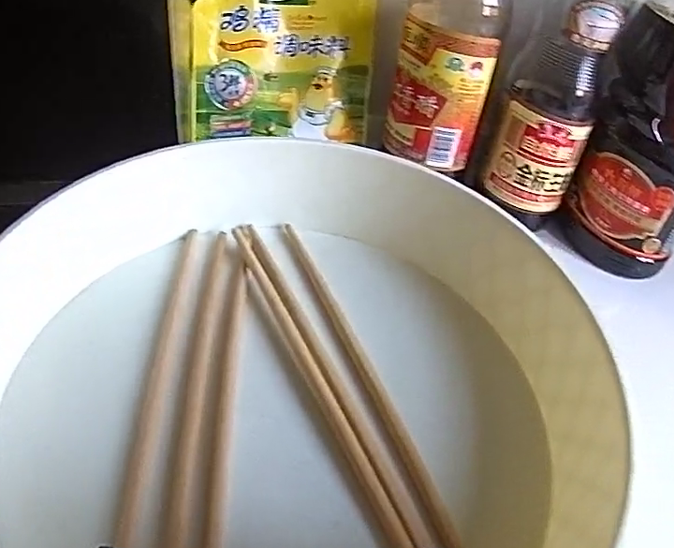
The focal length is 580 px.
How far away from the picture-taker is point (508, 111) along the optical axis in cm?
36.9

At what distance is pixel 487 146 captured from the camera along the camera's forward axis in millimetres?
400

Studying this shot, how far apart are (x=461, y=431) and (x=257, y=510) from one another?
10.2 cm

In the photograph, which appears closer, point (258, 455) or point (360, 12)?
point (258, 455)

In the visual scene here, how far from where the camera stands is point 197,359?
0.258m

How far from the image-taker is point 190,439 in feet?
0.748

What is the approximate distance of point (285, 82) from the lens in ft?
1.297

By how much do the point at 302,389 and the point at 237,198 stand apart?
4.79 inches

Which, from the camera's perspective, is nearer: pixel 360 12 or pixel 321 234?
pixel 321 234

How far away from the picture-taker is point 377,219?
0.328m

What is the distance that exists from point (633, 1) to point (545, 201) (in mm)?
162

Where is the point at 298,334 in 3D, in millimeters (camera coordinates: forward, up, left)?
(274, -29, 19)

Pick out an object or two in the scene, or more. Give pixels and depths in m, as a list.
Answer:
- chopsticks (202, 441): 0.232 m
- round tray (586, 385): 0.239 m

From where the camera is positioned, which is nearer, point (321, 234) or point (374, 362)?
point (374, 362)

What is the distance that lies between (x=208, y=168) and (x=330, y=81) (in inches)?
5.36

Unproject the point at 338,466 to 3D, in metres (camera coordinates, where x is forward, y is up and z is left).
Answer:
(0.234, -0.081, -0.001)

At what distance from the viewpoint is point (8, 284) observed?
0.240 meters

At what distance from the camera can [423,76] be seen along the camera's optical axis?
349mm
